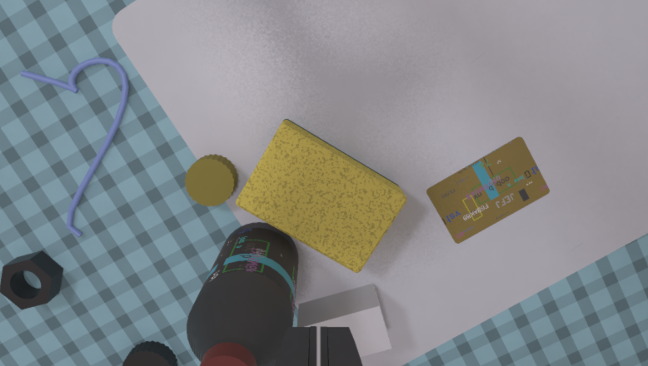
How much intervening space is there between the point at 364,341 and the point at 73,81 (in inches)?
11.68

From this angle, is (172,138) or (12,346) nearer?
(172,138)

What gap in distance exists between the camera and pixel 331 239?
396 millimetres

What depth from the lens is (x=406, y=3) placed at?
39.7cm

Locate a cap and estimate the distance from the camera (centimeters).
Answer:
[211, 180], 40.4 centimeters

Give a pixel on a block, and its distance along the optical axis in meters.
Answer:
(351,314), 0.406 meters

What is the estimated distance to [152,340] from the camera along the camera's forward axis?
17.96 inches

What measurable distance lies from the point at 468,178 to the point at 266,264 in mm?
179

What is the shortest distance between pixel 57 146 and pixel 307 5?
223mm

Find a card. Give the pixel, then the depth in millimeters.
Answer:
[488, 190], 429 millimeters

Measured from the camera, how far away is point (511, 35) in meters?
0.403

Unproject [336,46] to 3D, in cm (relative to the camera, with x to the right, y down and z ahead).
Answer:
(1.0, -10.3, 40.3)

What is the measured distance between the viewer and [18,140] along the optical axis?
1.366 feet

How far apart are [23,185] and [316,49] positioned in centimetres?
25.6

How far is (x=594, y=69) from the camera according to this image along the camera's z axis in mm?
410

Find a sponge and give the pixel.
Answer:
[321,196]

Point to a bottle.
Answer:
[245,305]

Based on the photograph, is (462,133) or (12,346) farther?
(12,346)

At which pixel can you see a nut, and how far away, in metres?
(22, 289), 0.434 metres

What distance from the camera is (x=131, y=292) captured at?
44.6cm

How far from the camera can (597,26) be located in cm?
40.3

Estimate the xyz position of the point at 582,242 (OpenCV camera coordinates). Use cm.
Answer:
(21.3, 4.9, 44.1)
